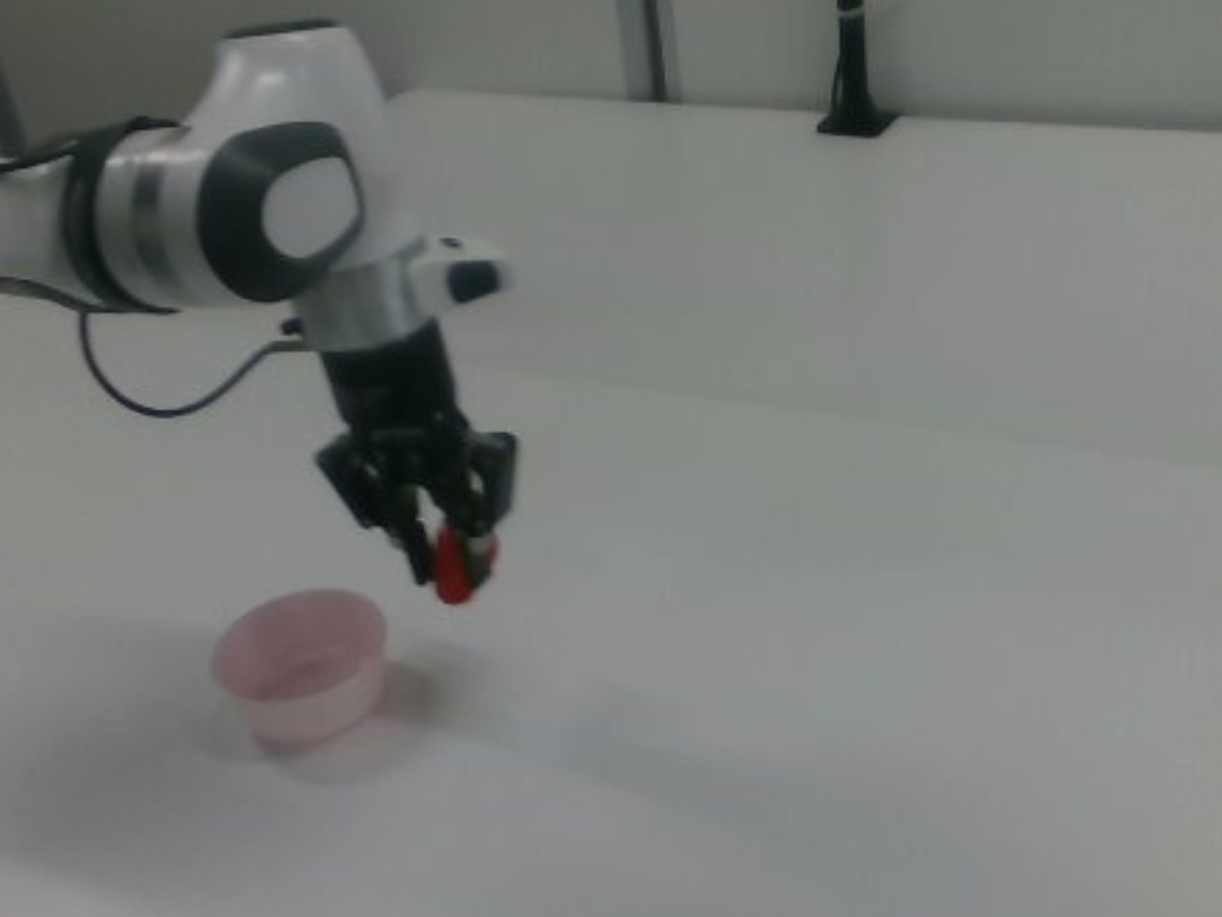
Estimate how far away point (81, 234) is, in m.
0.89
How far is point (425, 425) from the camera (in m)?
1.01
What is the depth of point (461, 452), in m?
1.03
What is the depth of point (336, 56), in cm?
91.2
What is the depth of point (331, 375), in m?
0.99
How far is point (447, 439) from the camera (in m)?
1.01
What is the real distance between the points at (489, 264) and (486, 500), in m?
0.14
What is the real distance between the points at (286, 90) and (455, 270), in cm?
14.5
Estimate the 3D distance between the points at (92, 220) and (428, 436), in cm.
23.7
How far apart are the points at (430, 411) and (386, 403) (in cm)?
2.8
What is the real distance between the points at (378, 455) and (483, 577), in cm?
10.3
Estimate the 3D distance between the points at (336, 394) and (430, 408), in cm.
5.7
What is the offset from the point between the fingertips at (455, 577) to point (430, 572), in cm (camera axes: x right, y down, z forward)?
-1.7, -0.3, 0.9
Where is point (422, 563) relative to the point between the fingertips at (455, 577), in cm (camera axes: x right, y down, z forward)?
-2.1, -0.9, 0.1
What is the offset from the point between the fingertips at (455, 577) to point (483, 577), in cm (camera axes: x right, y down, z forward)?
1.9, -0.1, -2.1
